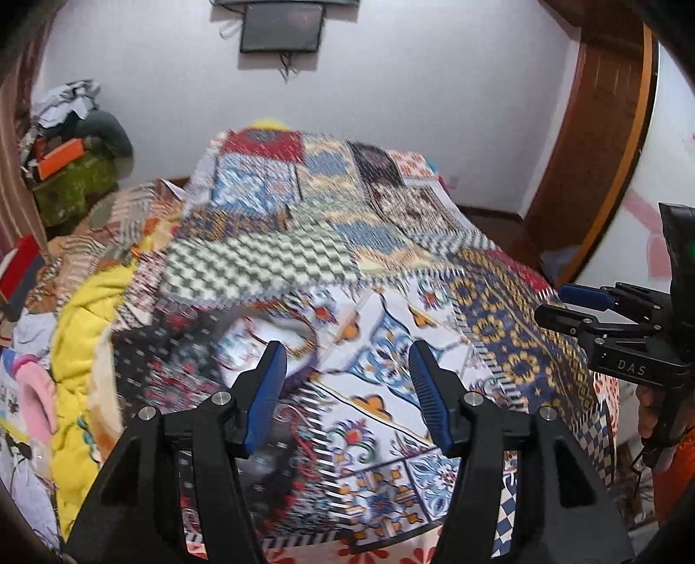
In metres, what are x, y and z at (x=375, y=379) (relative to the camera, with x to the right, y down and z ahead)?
(0.027, 0.099, 0.252)

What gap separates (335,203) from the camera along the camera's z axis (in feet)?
1.889

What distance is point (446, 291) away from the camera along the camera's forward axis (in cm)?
33.7

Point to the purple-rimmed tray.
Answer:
(269, 334)

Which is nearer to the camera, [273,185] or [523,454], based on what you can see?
[523,454]

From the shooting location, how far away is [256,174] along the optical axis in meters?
0.592

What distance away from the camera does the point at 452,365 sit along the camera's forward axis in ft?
0.894

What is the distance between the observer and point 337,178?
0.673m

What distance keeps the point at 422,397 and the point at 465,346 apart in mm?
230

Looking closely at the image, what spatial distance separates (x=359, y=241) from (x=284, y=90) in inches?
48.70

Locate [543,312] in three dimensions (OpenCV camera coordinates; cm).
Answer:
(14.9, 2.5, 16.3)

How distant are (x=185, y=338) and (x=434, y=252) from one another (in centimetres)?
41.5

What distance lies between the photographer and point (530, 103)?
1.303 meters

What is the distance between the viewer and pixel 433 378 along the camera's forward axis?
0.285 feet

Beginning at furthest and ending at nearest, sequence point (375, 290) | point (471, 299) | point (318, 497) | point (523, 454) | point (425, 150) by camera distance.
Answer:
point (425, 150)
point (471, 299)
point (375, 290)
point (318, 497)
point (523, 454)

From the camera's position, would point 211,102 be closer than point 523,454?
No

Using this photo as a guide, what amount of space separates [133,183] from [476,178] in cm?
239.8

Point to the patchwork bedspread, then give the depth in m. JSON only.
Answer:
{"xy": [435, 278], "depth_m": 0.346}

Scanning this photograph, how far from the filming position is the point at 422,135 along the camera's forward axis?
1.451 metres
